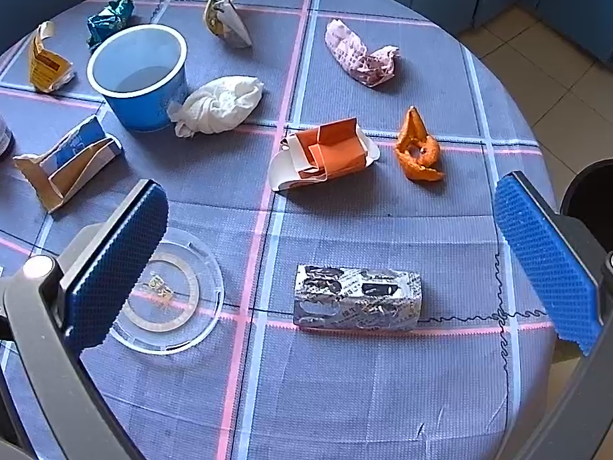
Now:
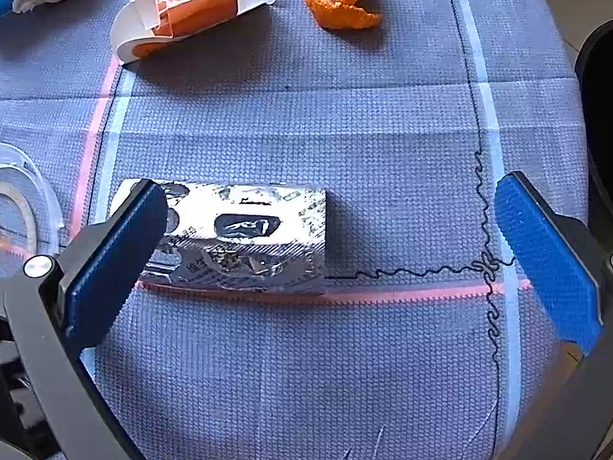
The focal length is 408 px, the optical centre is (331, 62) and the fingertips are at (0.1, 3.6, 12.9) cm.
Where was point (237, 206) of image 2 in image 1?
[373, 279]
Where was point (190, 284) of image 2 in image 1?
[337, 325]
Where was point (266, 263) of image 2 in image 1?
[389, 309]
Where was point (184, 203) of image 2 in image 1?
[342, 277]
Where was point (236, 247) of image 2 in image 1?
[374, 300]
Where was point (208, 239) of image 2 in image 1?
[359, 296]
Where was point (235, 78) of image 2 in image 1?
[356, 207]
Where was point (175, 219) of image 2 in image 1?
[338, 286]
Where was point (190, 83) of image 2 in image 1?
[326, 208]
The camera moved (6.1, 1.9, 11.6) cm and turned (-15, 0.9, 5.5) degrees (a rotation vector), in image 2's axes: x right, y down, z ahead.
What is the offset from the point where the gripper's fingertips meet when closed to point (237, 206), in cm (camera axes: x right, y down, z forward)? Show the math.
Same point in image 1: (373, 279)
Lens distortion: too large to triangulate
Estimated depth: about 12.4 cm
Right of the camera: about -3.0 cm
Down from the camera: about 4.7 cm
Offset = (right, down, depth) - fingertips = (-3.0, 4.7, 12.4) - (0.1, 3.6, 12.9) = (-3.1, 1.1, -0.5) cm
Is that point where the fingertips would close? maybe
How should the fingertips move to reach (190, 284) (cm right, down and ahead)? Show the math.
Same point in image 1: (337, 325)
Lens distortion: too large to triangulate
Estimated depth: about 12.0 cm
Right of the camera: about -4.9 cm
Down from the camera: about 7.7 cm
Offset = (right, down, depth) - fingertips = (-4.9, 7.7, 12.0) - (0.1, 3.6, 12.9) = (-5.0, 4.1, -0.9) cm
Is that point where the fingertips would close? no
